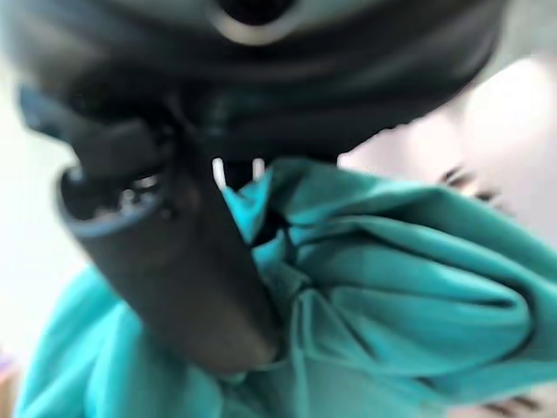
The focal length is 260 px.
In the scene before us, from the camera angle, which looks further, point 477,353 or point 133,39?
point 477,353

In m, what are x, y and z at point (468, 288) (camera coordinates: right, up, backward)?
(0.050, -0.021, -0.069)

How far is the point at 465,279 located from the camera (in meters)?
0.070

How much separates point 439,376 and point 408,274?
33mm

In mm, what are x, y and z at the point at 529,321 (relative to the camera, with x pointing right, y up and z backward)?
(67, -30, -69)

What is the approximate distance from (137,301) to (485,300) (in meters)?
0.088

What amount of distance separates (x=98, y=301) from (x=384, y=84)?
0.339 feet

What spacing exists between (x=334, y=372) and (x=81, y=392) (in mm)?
73

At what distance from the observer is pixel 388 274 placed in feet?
0.241

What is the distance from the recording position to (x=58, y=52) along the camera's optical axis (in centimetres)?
4.7

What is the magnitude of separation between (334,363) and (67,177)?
83 mm

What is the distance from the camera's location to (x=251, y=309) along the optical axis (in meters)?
0.070

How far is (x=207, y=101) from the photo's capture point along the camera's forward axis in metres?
0.060

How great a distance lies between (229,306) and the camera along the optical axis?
0.066 m

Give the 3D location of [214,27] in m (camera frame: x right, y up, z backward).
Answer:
(-0.011, 0.032, -0.048)

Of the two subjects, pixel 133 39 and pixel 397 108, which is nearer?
pixel 133 39

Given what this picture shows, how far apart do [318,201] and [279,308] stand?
3.5 centimetres

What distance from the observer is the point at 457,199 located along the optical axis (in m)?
0.078

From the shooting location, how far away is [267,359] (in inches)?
3.09

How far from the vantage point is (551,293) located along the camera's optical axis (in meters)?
0.068

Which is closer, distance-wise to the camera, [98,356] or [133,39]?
[133,39]
